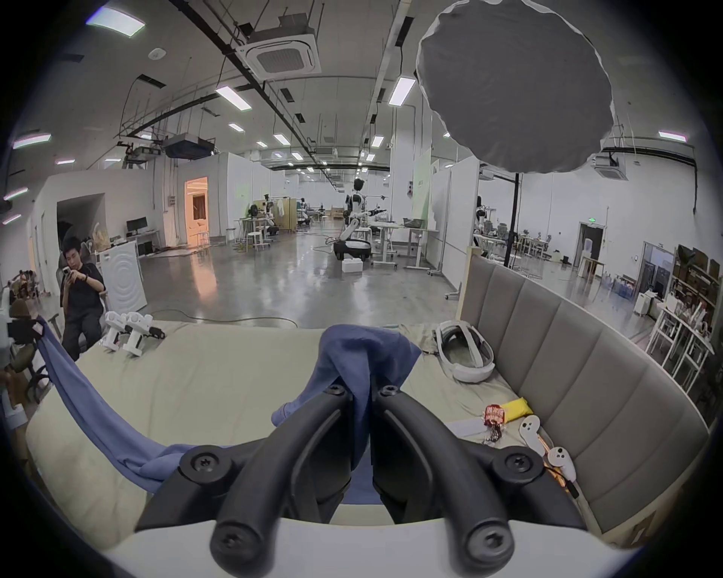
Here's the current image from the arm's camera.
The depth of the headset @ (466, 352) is 0.71 m.
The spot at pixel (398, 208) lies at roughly 5.38 m from the camera.
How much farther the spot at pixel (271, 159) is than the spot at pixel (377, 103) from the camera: 1.62 m.
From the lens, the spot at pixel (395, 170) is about 5.11 m away.
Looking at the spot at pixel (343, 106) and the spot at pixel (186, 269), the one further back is the spot at pixel (343, 106).
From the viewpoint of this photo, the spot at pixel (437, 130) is 5.06 m away.
